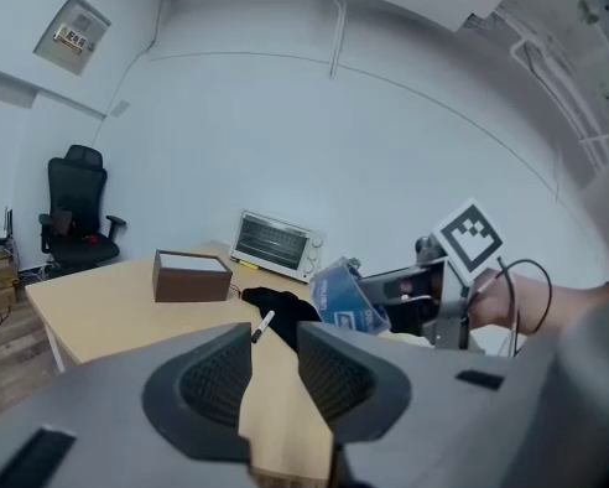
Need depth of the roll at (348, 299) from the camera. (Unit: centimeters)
Estimated at 14.6 centimeters.
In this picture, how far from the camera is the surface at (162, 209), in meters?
Close to 1.082 meters.
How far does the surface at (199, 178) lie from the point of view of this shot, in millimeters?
1060 millimeters or so.
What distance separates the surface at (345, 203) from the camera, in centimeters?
Estimated at 109.3 centimeters.
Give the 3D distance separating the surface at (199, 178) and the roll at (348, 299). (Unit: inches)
My estimate is 49.4 inches.
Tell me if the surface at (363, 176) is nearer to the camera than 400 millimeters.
No.
